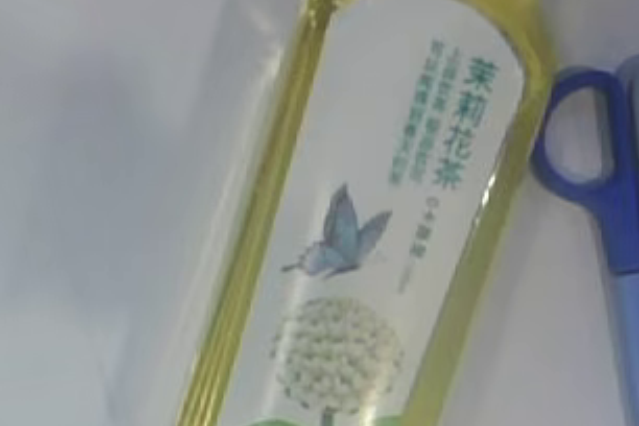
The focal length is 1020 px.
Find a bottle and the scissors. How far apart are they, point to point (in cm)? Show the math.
Bottle: at (414, 80), depth: about 21.5 cm
Scissors: at (637, 199), depth: about 27.6 cm
Offset in the image plane: about 6.6 cm
Depth offset = 27.6 - 21.5 = 6.1 cm
Distance = sqrt(offset in the image plane^2 + depth offset^2) = sqrt(6.6^2 + 6.1^2) = 9.0 cm
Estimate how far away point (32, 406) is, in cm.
28.2
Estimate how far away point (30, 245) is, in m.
0.277
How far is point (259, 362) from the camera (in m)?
0.223
